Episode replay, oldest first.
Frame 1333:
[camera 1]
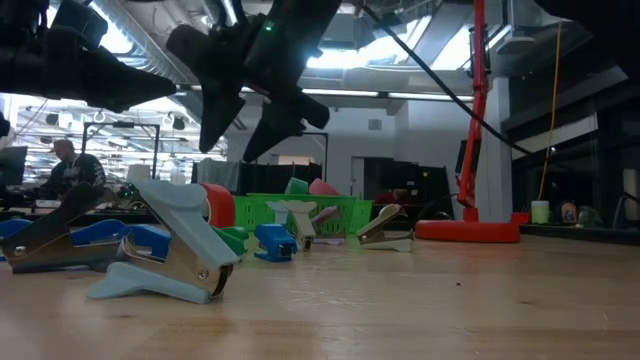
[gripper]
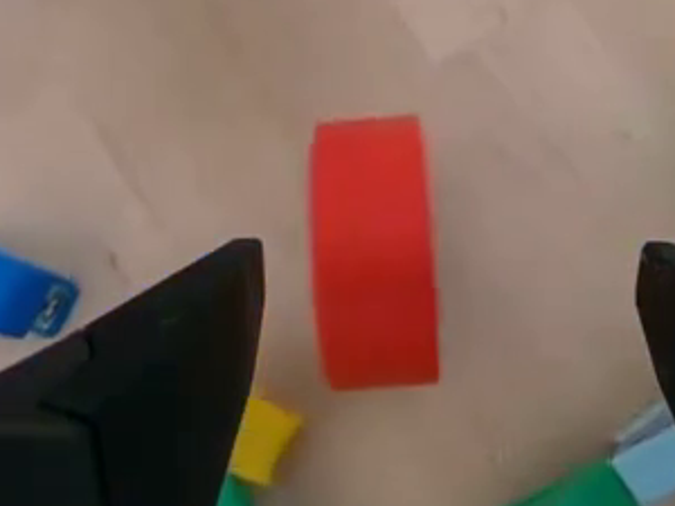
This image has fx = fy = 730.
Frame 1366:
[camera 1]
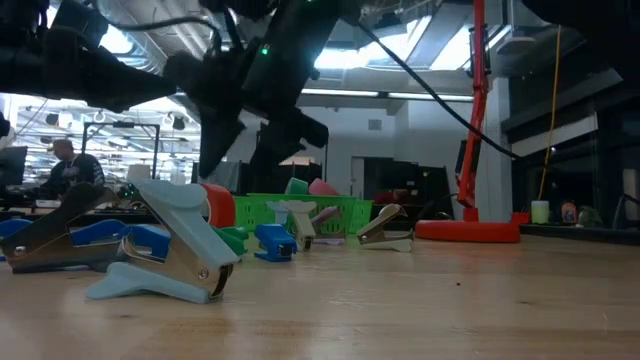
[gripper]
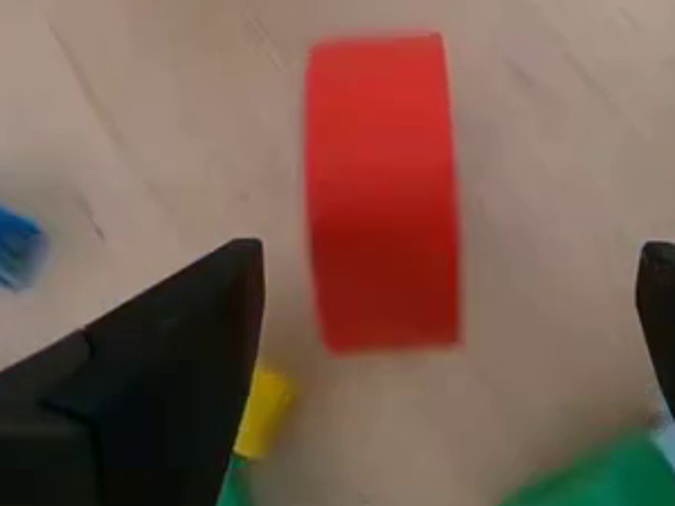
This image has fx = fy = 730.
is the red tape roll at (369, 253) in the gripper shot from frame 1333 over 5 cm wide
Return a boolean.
false
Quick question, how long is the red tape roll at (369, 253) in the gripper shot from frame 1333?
roughly 5.8 cm
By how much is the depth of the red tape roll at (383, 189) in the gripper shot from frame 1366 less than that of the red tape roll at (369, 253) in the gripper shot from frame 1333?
2.6 cm
